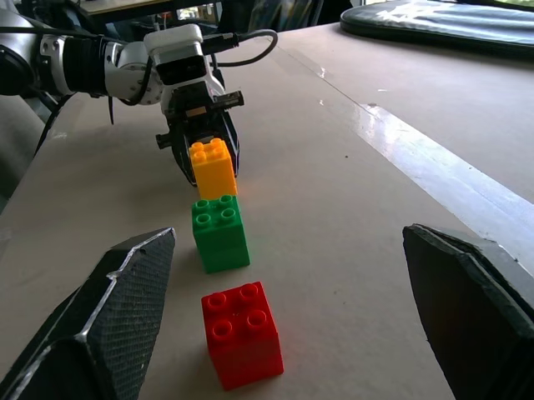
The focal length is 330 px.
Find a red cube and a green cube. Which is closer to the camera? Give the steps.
Red cube: pixel (242, 333), depth ~ 14.3 cm
Green cube: pixel (218, 224), depth ~ 20.3 cm
Comparison: 14.3 < 20.3
Closer: red cube
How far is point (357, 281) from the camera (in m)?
0.199
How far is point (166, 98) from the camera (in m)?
0.305
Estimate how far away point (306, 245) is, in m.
0.227
